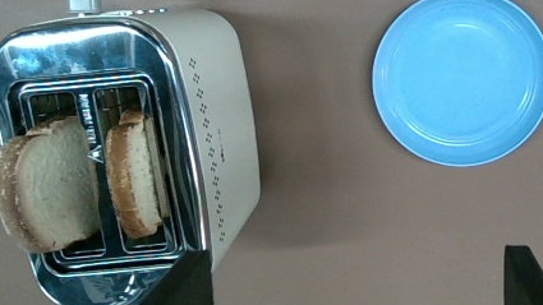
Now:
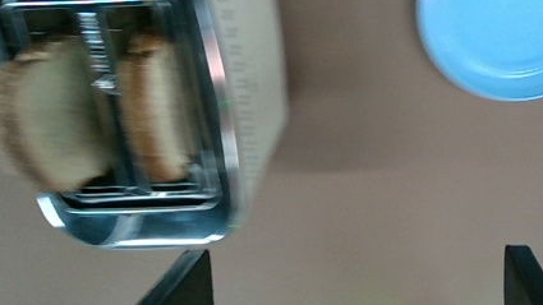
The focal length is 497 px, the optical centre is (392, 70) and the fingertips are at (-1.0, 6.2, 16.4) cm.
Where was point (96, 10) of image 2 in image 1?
[91, 92]
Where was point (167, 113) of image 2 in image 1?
[144, 174]
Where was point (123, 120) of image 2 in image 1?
[106, 181]
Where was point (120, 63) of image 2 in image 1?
[108, 132]
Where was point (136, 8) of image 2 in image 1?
[124, 89]
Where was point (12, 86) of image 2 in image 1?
[17, 154]
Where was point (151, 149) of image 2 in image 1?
[129, 205]
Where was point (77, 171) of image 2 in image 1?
[65, 233]
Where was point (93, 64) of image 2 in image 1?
[87, 138]
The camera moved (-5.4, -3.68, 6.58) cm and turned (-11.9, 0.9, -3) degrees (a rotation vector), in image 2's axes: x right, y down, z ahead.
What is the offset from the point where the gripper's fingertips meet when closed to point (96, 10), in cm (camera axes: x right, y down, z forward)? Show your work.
Same point in image 1: (91, 92)
Lens distortion: small
Corrected for the turn = (91, 92) rotated by (11.9, -0.9, 3) degrees = (77, -29)
Shift in y = -29 - 10 = -39 px
Pixels from centre = -29 - 70 = -99 px
Depth = (focal length · move down - pixels from centre · move ahead) / shift = (497 · (-3.68) - (-99) · 6.58) / (-39) = (-1828.96 - (-651.42)) / (-39) = -1177.54 / (-39) = 30.2 cm
Right of the camera ≈ -18.2 cm
Down from the camera ≈ -3.7 cm
Offset = (right, down, depth) - fingertips = (-18.2, -3.7, 30.2) - (-1.0, 6.2, 16.4) = (-17.2, -9.9, 13.8) cm
Is that point where the fingertips would close? no
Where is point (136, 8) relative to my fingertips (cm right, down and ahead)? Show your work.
Same point in image 1: (124, 89)
Lens distortion: small
Corrected for the turn = (124, 89) rotated by (11.9, -0.9, 3) degrees = (111, -30)
Shift in y = -30 - 8 = -38 px
Pixels from centre = -30 - 70 = -100 px
Depth = (focal length · move down - pixels from centre · move ahead) / shift = (497 · (-3.68) - (-100) · 6.58) / (-38) = (-1828.96 - (-658)) / (-38) = -1170.96 / (-38) = 30.8 cm
Right of the camera = (x - centre x) · depth / focal length = (136 - 392) · 30.8 / 497 = -15.9 cm
Down from the camera = (y - centre y) · depth / focal length = (8 - 70) · 30.8 / 497 = -3.8 cm
Offset = (right, down, depth) - fingertips = (-15.9, -3.8, 30.8) - (-1.0, 6.2, 16.4) = (-14.9, -10.0, 14.4) cm
Is that point where the fingertips would close? no
